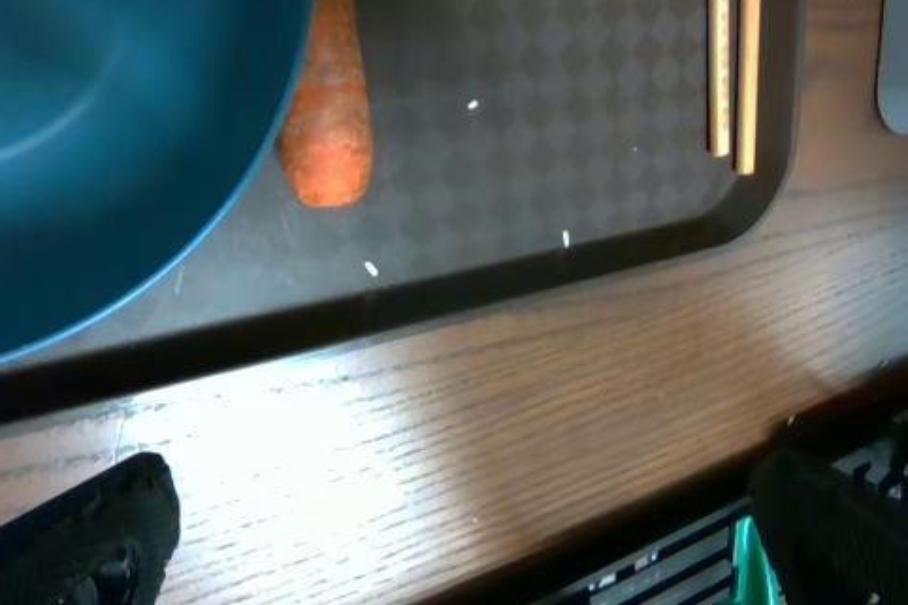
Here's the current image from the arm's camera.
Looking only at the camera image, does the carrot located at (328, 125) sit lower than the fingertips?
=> no
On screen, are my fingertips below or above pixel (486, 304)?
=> below
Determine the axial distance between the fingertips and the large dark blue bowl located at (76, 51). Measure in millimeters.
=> 107 millimeters
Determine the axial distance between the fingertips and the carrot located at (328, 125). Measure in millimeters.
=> 105 millimeters
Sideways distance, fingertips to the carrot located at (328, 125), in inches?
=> left: 1.5 inches
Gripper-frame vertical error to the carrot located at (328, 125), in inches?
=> up: 1.2 inches
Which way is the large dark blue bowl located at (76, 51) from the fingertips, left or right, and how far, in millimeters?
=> left: 106 millimeters
